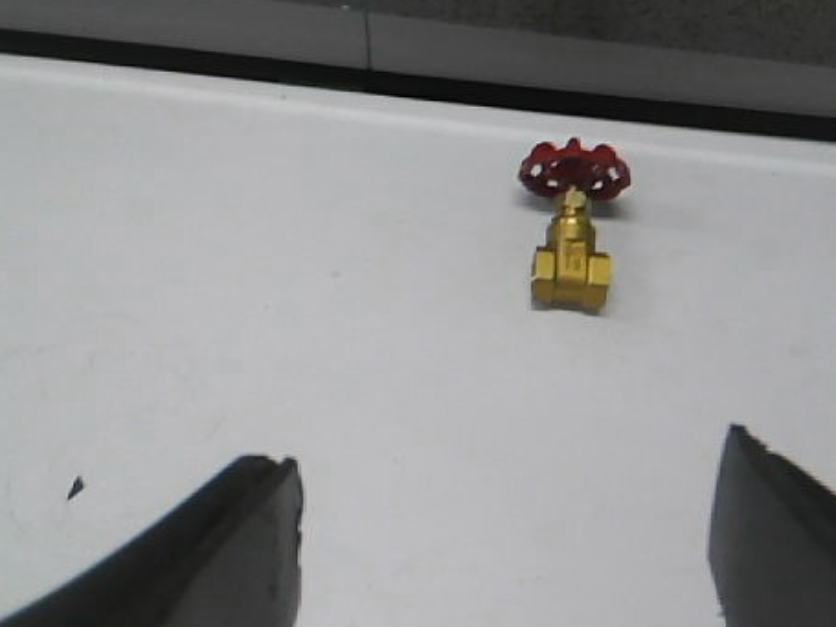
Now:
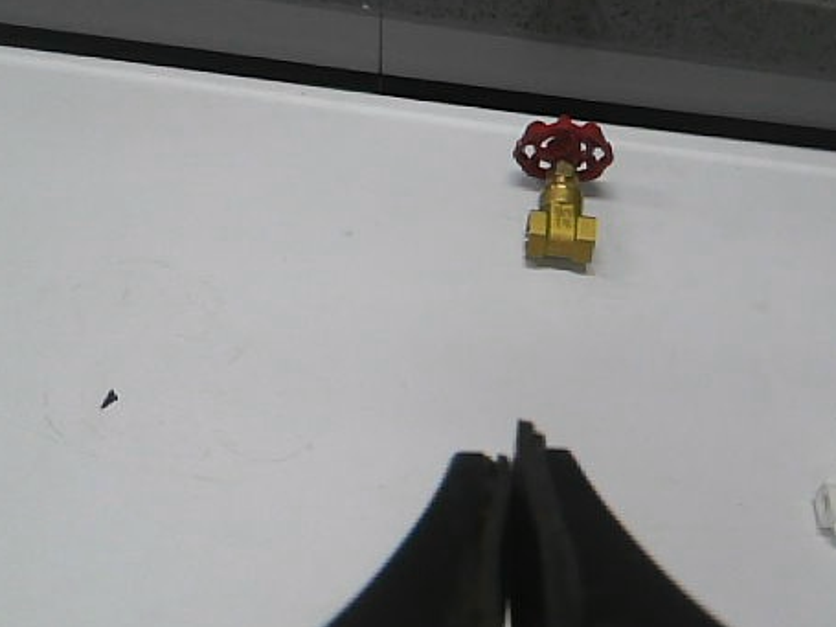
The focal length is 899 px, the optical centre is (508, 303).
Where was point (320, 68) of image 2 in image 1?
[303, 66]
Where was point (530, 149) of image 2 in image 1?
[536, 169]
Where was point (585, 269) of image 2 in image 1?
[598, 312]
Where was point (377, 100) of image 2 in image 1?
[367, 102]
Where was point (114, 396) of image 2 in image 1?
[82, 483]
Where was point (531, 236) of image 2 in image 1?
[537, 279]
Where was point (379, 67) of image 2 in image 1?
[367, 63]
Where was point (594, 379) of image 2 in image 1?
[604, 452]
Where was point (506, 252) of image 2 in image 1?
[509, 292]
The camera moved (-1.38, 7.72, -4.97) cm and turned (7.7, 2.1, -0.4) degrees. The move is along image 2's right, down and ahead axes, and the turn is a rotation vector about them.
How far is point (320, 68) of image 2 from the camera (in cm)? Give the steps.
Same point in image 1: (303, 66)
Lens distortion: small
Corrected for the turn = (303, 66) rotated by (-7.7, -2.1, 0.4) degrees = (275, 189)
Disparity in y = 189 − 68 = 121 px
Pixels from centre = 189 − 303 = -114 px
Depth = (focal length × move down − pixels from centre × move ahead) / disparity = (899 × 7.72 − (-114) × (-4.97)) / 121 = (6940.28 − 566.58) / 121 = 6373.7 / 121 = 52.7 cm
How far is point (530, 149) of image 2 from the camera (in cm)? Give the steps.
Same point in image 1: (536, 169)
Lens distortion: small
Corrected for the turn = (536, 169) rotated by (-7.7, -2.1, 0.4) degrees = (503, 291)
Disparity in y = 291 − 149 = 142 px
Pixels from centre = 291 − 303 = -12 px
Depth = (focal length × move down − pixels from centre × move ahead) / disparity = (899 × 7.72 − (-12) × (-4.97)) / 142 = (6940.28 − 59.64) / 142 = 6880.64 / 142 = 48.5 cm
